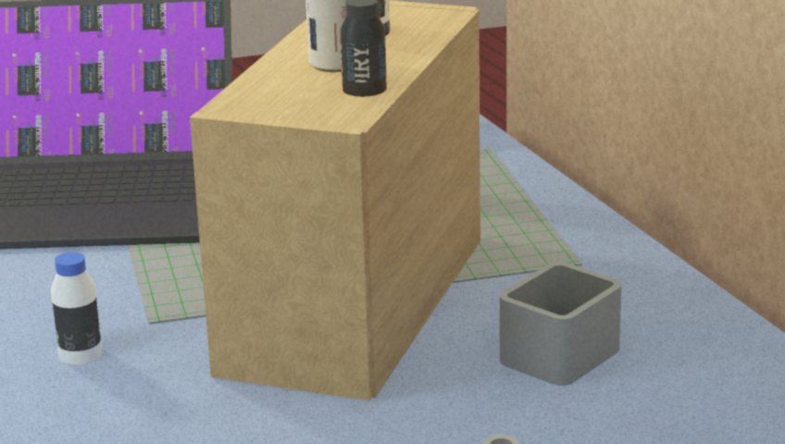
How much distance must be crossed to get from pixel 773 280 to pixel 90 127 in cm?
87.6

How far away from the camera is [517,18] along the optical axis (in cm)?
267.4

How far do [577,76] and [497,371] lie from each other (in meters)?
0.860

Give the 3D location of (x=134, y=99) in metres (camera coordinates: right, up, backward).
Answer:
(-0.328, 0.156, -2.263)

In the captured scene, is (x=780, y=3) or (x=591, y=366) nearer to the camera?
(x=591, y=366)

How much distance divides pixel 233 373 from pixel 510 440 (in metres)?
0.303

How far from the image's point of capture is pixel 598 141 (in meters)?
2.513

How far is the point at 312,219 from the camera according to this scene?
1654 mm

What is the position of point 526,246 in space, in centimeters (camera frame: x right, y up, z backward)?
(15.2, -2.8, -202.2)

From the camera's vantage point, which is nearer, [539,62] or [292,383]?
[292,383]

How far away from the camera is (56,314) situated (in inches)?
70.41

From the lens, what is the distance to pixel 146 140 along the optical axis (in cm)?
225.7

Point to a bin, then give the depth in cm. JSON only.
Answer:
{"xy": [556, 336], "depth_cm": 171.7}

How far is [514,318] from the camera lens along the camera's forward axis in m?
1.746

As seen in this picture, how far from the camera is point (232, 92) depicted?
5.613ft

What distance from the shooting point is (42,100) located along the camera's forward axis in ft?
7.423

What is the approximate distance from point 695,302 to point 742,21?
16.20 inches
